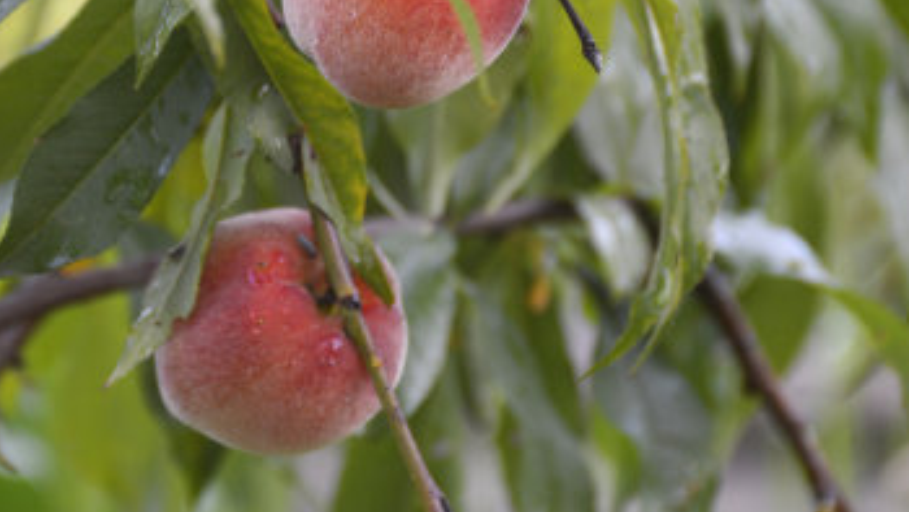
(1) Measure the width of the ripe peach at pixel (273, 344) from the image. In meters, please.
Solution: 0.063 meters
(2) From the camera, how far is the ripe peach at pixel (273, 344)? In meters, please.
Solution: 0.603 meters
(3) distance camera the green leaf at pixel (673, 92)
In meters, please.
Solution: 0.612 meters
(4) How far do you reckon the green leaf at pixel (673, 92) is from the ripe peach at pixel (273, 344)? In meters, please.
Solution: 0.121 meters
